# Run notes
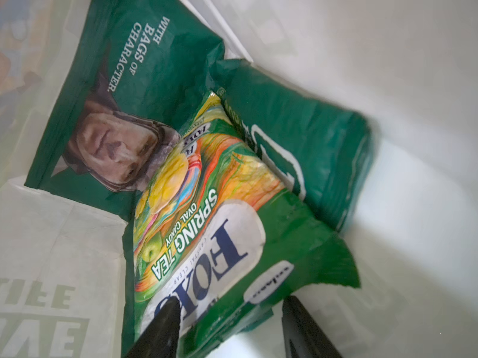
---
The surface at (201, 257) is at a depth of 10.0 cm.
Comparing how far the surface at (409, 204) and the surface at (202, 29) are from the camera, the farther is the surface at (202, 29).
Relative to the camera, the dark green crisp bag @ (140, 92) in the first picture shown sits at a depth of 16.0 cm.
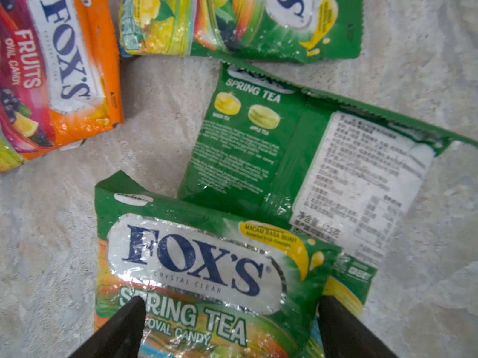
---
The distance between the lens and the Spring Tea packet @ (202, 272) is 8.9 cm.
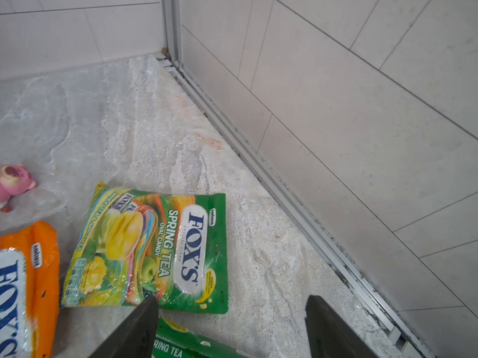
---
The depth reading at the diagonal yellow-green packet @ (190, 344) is 17.3 cm.
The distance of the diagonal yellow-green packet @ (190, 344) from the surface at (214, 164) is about 22.0 cm.
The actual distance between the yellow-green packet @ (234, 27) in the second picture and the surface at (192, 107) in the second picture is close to 5.5 cm.
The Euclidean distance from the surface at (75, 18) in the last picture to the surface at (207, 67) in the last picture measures 23.6 cm.
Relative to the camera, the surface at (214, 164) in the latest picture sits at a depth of 32.2 cm.
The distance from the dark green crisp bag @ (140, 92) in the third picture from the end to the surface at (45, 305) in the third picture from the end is 15.7 cm.
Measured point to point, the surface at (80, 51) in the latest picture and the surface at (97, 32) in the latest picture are 4.9 cm apart.
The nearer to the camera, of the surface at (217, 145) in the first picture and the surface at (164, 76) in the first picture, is the surface at (217, 145) in the first picture.
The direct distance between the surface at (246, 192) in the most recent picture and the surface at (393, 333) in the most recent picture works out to 25.5 cm.
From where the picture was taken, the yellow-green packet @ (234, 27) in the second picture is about 13.1 cm away.
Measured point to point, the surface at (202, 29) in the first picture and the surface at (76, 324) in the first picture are 21.7 cm apart.
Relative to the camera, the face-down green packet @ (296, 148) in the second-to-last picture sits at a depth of 10.9 cm.
